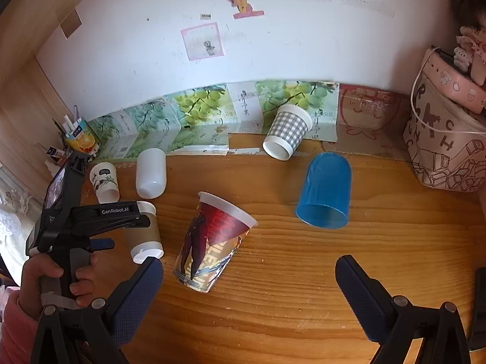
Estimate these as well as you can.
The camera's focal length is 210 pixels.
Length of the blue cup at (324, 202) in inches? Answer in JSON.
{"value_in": 4.3}
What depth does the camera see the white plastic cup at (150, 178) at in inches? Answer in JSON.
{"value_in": 13.4}
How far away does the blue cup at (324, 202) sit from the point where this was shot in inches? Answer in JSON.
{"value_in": 9.4}
